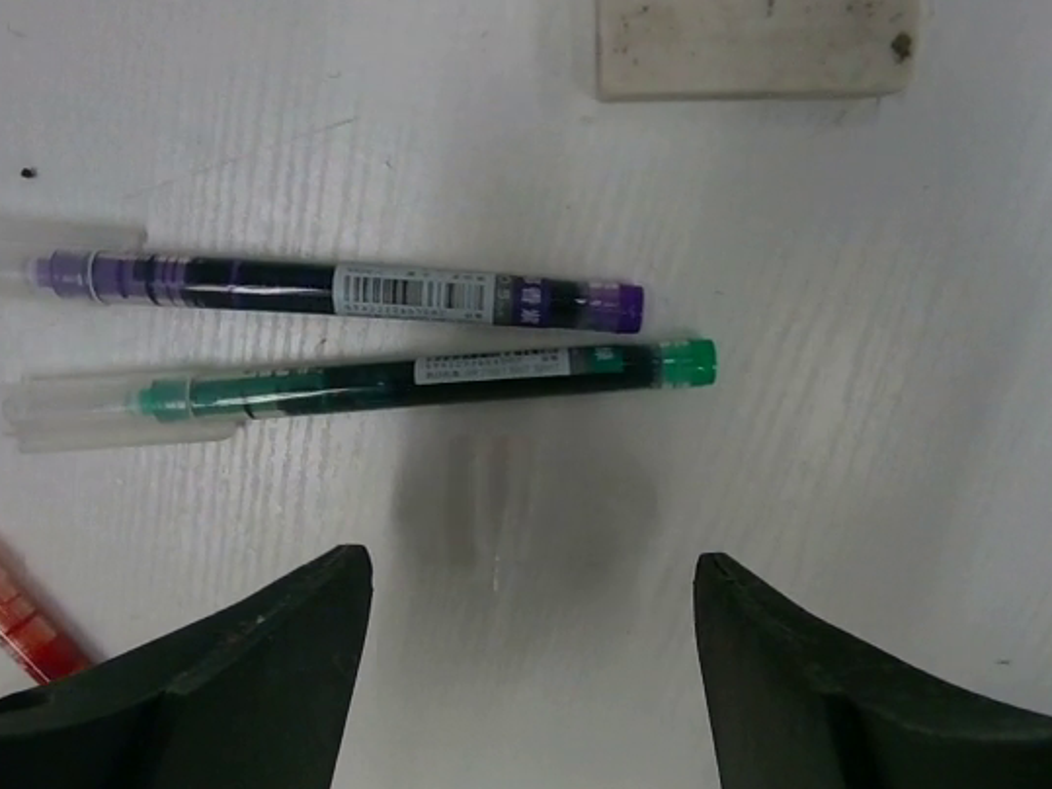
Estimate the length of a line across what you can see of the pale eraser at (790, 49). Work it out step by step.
Actual size ≈ 5.4 cm
Endpoints: (596, 49), (916, 49)
Apparent size = 916 - 596 = 320 px
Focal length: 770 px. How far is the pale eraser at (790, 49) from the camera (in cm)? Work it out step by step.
Depth = focal length · actual size / apparent size = 770 · 5.4 / 320 = 13.0 cm
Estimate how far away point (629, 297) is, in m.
0.145
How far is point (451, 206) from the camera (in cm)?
14.4
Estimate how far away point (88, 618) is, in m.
0.170
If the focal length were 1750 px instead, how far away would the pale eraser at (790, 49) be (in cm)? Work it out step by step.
Depth = focal length · actual size / apparent size = 1750 · 5.4 / 320 = 29.5 cm
